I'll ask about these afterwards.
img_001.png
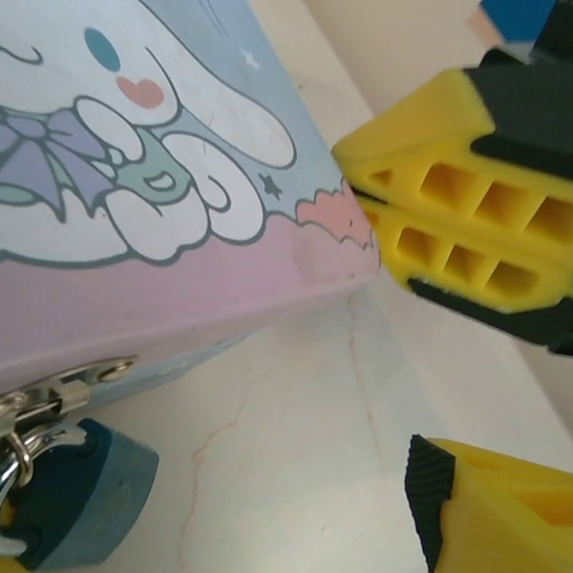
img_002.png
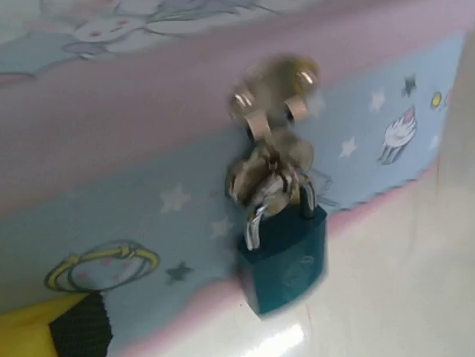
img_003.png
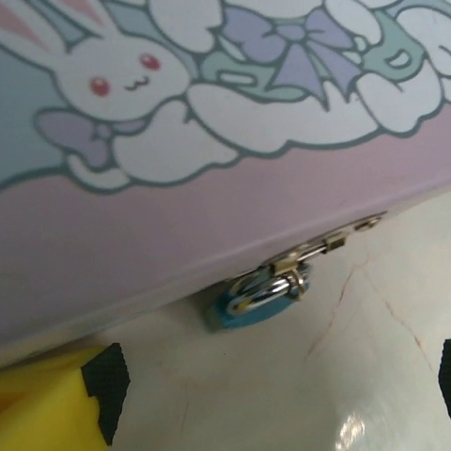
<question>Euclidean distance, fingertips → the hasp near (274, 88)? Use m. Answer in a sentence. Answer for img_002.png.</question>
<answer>Distance is 0.048m.</answer>
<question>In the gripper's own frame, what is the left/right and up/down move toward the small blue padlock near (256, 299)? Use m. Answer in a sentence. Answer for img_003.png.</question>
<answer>Move the gripper 0.007m left and 0.008m up.</answer>
